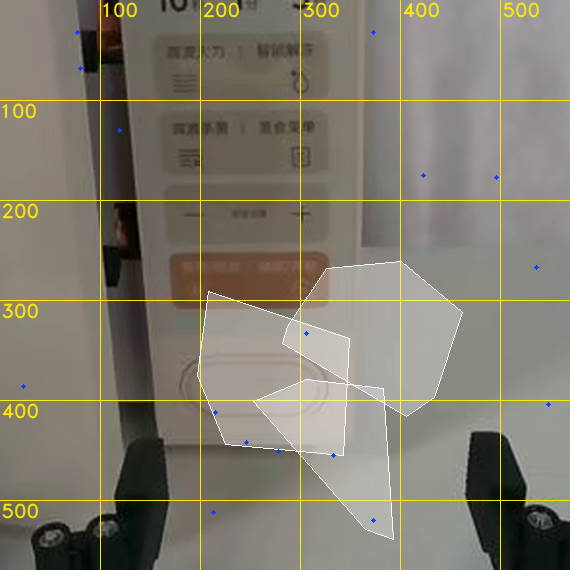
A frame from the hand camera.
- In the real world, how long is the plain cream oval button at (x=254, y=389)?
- About 0.057 m.
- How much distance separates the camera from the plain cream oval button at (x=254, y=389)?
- The camera is 0.297 m from the plain cream oval button at (x=254, y=389).
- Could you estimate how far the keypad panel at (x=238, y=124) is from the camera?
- The keypad panel at (x=238, y=124) sits about 0.260 m away.
